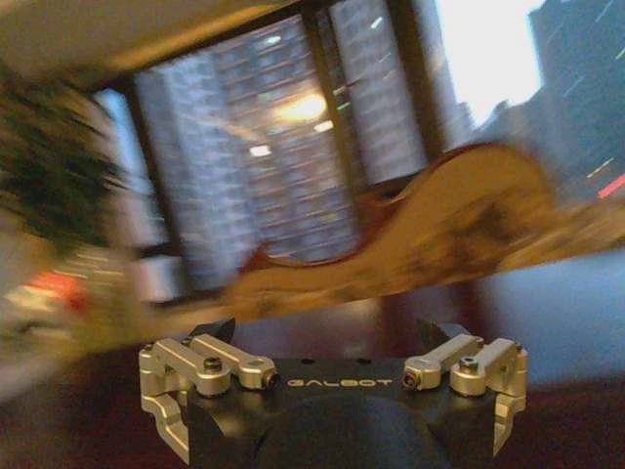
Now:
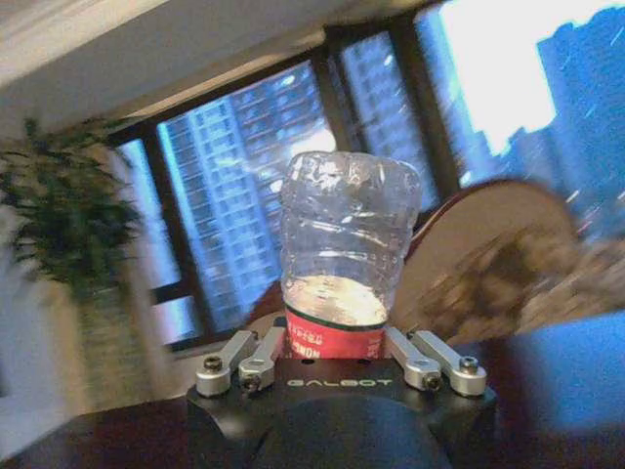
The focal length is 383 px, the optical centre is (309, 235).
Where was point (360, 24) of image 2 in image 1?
out of view
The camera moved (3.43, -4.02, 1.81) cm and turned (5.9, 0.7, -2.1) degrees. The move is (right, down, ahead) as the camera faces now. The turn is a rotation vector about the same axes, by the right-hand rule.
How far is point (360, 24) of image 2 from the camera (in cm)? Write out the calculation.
Same point in image 1: out of view, so can't triangulate
Estimated depth ≈ 205.2 cm
